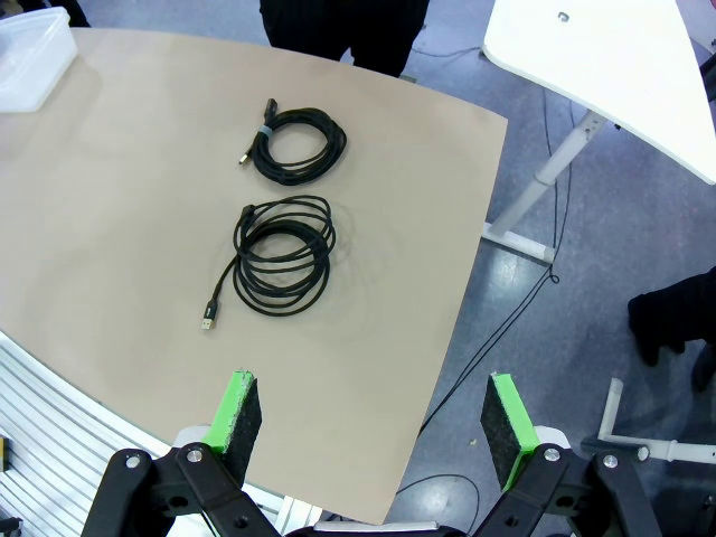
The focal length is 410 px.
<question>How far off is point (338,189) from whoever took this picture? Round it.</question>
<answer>That's 52 cm.</answer>
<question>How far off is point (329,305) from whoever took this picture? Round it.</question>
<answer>That's 48 cm.</answer>
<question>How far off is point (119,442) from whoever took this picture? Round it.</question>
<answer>That's 55 cm.</answer>
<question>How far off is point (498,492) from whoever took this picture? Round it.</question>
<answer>That's 125 cm.</answer>
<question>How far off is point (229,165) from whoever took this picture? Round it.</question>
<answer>That's 53 cm.</answer>
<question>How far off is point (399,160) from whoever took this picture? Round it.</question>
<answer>That's 54 cm.</answer>
